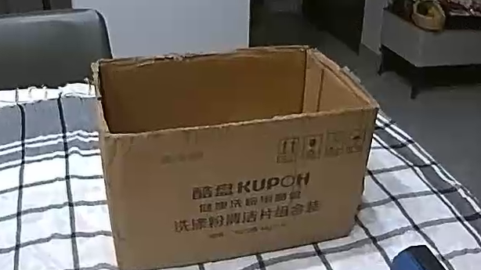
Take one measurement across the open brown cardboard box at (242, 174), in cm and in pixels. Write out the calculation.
Real size ≈ 20.7 cm
Opposite edges: (229, 51), (252, 255)
Apparent size = √((252 − 229)² + (255 − 51)²) = 205 px
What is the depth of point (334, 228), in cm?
44.6
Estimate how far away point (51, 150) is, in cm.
61.3
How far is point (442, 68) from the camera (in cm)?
253.8
